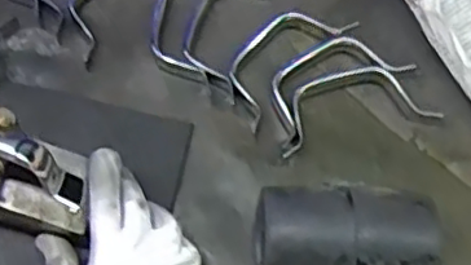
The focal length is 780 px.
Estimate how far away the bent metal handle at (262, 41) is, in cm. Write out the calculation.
Edge pixels: (357, 22), (253, 133)
Real size ~ 11.8 cm
Apparent size = sqrt((357 - 253)**2 + (133 - 22)**2) = 152 px
Distance = focal length * real size / apparent size = 780 * 11.8 / 152 = 60.6 cm
